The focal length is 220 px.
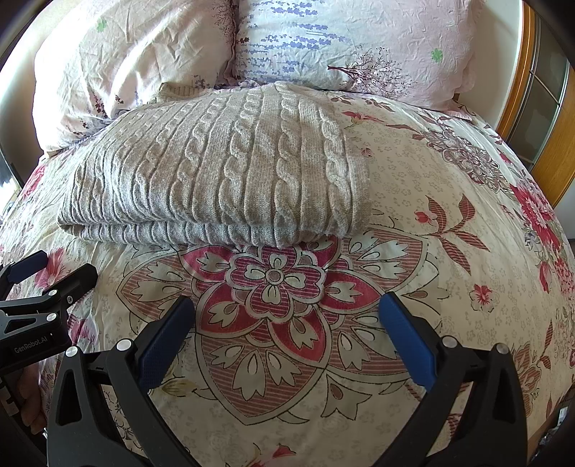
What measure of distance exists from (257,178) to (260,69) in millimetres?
262

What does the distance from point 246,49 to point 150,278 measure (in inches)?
12.67

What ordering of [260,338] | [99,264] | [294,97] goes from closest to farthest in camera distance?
[260,338] < [99,264] < [294,97]

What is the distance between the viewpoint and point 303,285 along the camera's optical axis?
0.114 metres

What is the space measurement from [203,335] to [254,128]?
0.388 ft

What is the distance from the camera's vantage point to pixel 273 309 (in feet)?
0.350

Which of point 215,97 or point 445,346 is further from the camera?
point 215,97

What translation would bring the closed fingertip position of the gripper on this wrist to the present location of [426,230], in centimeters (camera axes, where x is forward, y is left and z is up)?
(0.1, -9.5, 3.8)

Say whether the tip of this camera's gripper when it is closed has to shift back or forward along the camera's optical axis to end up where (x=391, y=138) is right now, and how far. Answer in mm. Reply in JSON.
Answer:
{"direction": "forward", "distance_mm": 77}

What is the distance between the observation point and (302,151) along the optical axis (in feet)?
0.374

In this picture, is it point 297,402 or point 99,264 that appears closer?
point 297,402

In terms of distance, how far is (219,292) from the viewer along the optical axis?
0.112 metres

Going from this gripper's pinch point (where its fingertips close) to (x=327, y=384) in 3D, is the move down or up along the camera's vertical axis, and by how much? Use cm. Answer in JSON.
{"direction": "down", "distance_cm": 3.2}

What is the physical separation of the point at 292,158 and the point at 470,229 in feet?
0.487

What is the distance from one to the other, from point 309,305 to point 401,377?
0.202 ft

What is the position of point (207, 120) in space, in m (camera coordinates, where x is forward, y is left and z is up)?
(0.128, 0.054, 0.075)

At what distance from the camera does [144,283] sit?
0.109 meters

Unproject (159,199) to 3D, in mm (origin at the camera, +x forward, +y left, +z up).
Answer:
(100, 66, 17)

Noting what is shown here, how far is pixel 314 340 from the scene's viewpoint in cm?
9.6

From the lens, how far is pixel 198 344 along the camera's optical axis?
9.3 cm

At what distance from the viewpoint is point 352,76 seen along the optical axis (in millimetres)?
255

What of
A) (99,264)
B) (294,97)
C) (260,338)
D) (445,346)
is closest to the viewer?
(445,346)

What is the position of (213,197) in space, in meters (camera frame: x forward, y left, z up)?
(0.102, 0.035, 0.017)

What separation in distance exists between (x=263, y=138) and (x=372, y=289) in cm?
10.3

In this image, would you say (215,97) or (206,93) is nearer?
(215,97)

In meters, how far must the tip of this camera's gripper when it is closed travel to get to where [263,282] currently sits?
0.022

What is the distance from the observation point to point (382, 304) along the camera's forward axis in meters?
0.099
